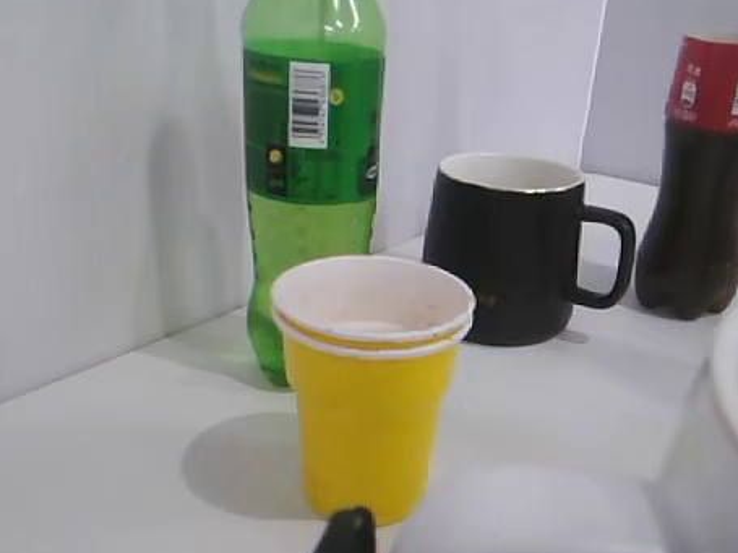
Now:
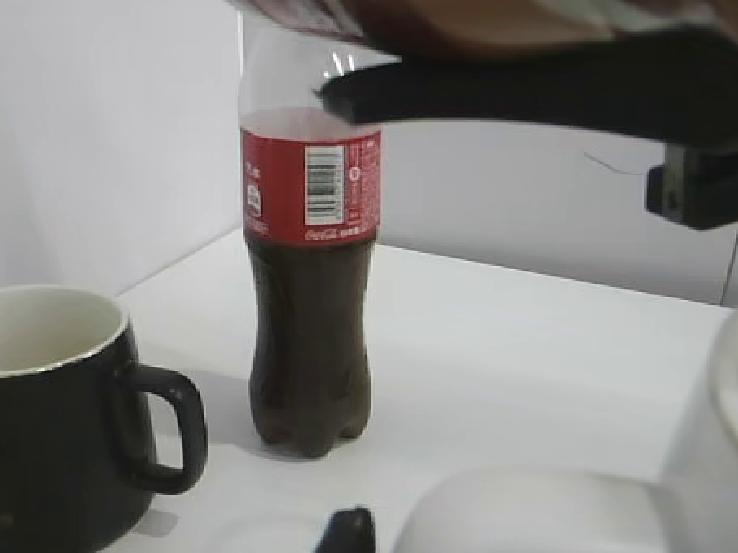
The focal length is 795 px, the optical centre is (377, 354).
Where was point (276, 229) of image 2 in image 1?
[704, 118]
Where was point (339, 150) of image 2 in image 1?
out of view
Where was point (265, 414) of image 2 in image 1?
[648, 282]
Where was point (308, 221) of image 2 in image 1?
[735, 111]
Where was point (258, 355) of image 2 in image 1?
[652, 231]
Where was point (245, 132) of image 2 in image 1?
[691, 39]
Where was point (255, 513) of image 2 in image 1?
[647, 343]
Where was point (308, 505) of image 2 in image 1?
[690, 345]
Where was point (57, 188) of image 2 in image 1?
[474, 107]
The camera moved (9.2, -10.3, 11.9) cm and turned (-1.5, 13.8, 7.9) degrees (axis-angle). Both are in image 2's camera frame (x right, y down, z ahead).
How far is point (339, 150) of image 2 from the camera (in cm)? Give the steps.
Match in image 1: out of view, so can't triangulate
Depth ≈ 32.9 cm
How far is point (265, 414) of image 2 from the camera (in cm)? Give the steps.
Match in image 1: (648, 282)
Lens distortion: small
Without the rotation = (648, 282) rotated by (1.5, -13.8, -7.9) degrees = (435, 243)
Shift in y = 243 - 414 = -171 px
Pixels from centre = 243 - 354 = -111 px
Depth = (focal length × move down - pixels from centre × move ahead) / shift = (795 × (-10.3) - (-111) × 11.9) / (-171) = (-8188.5 - (-1320.9)) / (-171) = -6867.6 / (-171) = 40.2 cm
